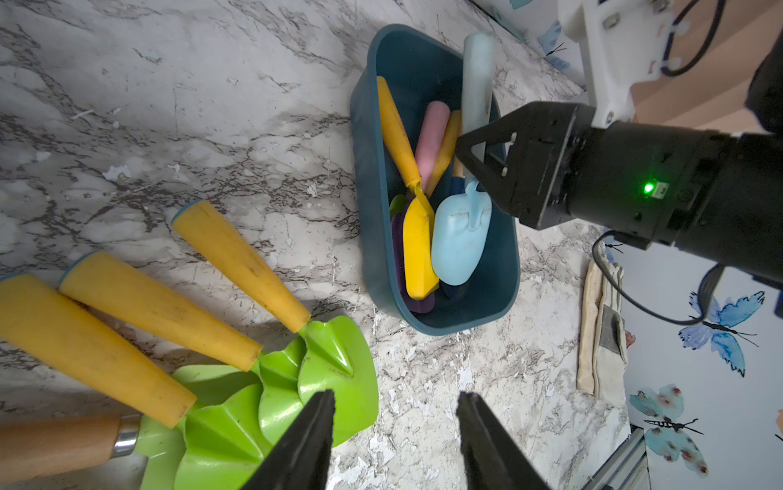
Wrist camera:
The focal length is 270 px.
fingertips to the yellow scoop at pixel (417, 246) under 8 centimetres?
no

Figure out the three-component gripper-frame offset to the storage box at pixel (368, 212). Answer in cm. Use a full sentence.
The arm brings its fingertips to the storage box at pixel (368, 212) by translating the gripper 2.1 centimetres to the left, 1.1 centimetres up and 15.5 centimetres forward.

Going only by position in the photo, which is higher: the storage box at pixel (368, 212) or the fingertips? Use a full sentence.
The storage box at pixel (368, 212) is higher in the photo.

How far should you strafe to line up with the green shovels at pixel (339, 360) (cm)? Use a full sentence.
Compared with the fingertips, the green shovels at pixel (339, 360) sit off to the side by 4.2 centimetres to the left.

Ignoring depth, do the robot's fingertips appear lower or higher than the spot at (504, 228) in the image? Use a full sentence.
The robot's fingertips are lower in the image.

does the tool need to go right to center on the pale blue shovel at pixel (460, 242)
yes

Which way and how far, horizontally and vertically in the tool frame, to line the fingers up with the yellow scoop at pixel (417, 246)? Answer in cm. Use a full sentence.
It's 2.0 centimetres to the right and 2.1 centimetres down in the gripper's frame.

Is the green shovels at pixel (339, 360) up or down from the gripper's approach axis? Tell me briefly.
The gripper should go down.

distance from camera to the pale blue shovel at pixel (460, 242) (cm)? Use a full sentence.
The pale blue shovel at pixel (460, 242) lies at roughly 24.1 centimetres from the camera.

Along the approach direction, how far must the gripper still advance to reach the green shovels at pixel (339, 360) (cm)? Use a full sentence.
Along where the gripper points, the separation between its tips and the green shovels at pixel (339, 360) is 8.7 centimetres.

